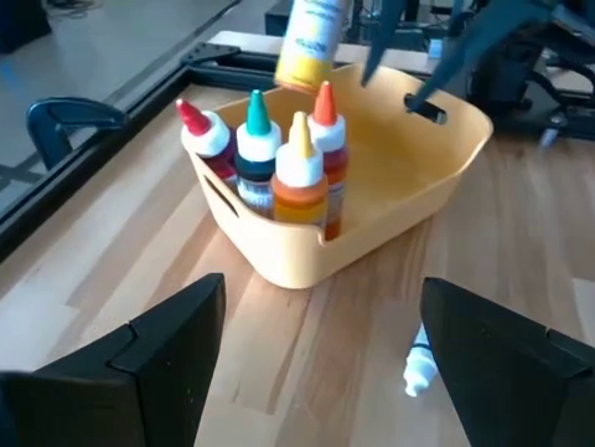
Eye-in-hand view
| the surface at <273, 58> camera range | 520 mm. |
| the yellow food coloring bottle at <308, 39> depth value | 246 mm. |
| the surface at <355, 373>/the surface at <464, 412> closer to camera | The surface at <464, 412>. |
